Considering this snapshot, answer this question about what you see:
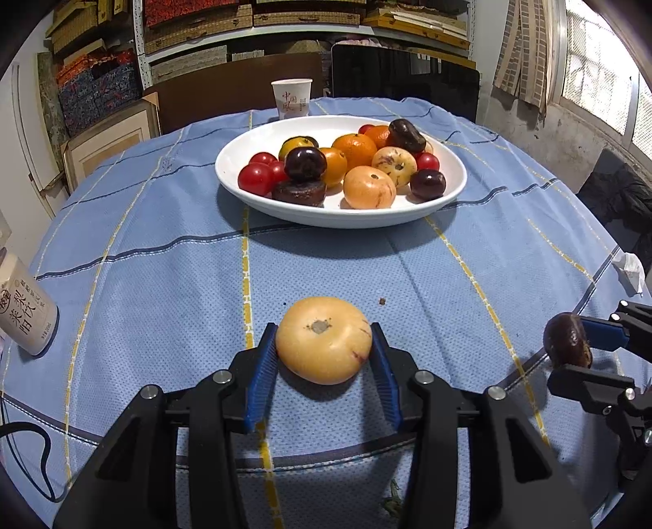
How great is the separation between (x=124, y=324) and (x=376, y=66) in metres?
2.93

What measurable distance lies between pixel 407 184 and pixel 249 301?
16.9cm

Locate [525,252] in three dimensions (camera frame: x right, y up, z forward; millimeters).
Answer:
(190, 15, 178)

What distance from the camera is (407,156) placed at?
0.20m

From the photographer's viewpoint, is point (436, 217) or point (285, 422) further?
point (436, 217)

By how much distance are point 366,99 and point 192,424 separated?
0.71m

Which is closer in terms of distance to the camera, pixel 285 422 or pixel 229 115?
pixel 285 422

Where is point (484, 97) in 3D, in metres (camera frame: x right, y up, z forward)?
(1.082, 1.139, 1.113)

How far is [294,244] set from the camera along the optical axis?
184mm

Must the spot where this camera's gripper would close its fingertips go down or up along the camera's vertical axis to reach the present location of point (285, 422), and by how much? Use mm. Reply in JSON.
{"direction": "down", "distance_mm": 40}

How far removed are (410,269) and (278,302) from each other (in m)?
0.09

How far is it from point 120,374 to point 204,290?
0.283ft

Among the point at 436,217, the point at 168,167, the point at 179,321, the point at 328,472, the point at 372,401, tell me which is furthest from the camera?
the point at 168,167

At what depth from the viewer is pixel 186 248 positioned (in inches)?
7.19

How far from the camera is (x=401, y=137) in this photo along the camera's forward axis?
21.3cm

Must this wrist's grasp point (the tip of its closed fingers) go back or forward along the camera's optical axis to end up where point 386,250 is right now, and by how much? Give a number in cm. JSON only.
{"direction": "forward", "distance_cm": 5.0}

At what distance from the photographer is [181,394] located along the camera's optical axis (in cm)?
7.0

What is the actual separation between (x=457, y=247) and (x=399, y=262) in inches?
2.27

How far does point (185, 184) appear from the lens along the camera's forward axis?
0.26 metres

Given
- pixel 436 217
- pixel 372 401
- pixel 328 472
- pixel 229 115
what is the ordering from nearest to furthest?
pixel 328 472, pixel 372 401, pixel 436 217, pixel 229 115

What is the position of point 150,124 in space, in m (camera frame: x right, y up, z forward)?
(-0.806, 0.678, 0.825)

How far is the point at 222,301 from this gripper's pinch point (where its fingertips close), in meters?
0.07

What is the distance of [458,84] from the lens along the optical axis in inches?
41.09

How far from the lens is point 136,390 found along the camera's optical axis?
0.349 feet

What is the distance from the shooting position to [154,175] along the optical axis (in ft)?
0.95

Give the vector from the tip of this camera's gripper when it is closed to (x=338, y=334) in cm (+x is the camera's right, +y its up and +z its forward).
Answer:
(0.7, 0.8, -3.1)

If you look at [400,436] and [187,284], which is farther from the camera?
[187,284]
